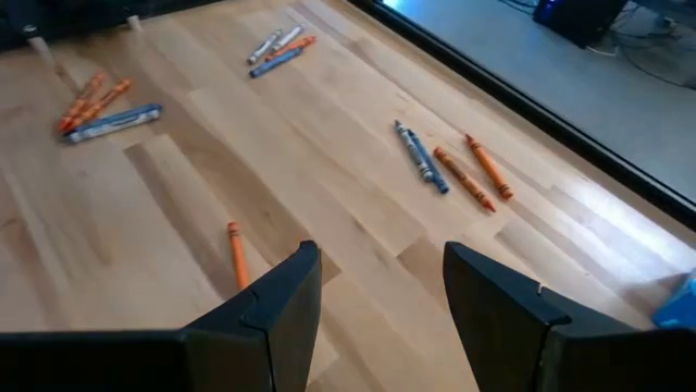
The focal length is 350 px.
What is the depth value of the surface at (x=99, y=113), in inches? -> The z-distance from the camera to the surface at (x=99, y=113) is 14.3 inches.
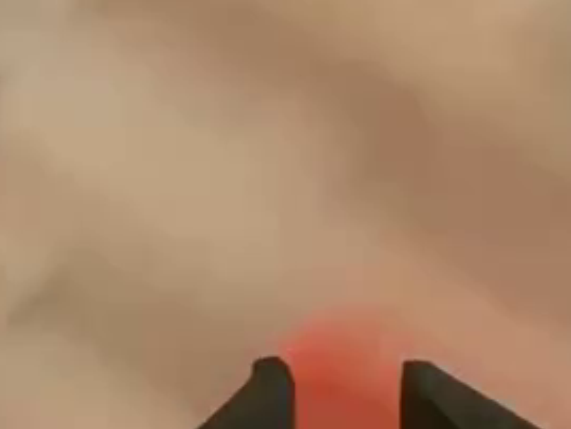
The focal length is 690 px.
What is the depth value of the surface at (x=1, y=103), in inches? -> The z-distance from the camera to the surface at (x=1, y=103) is 10.8 inches.
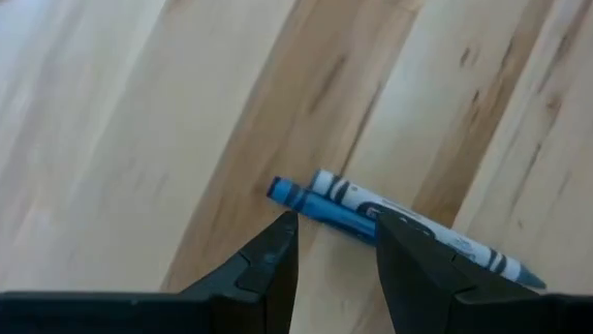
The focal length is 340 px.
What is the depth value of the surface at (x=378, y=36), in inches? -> The z-distance from the camera to the surface at (x=378, y=36) is 4.8 inches.
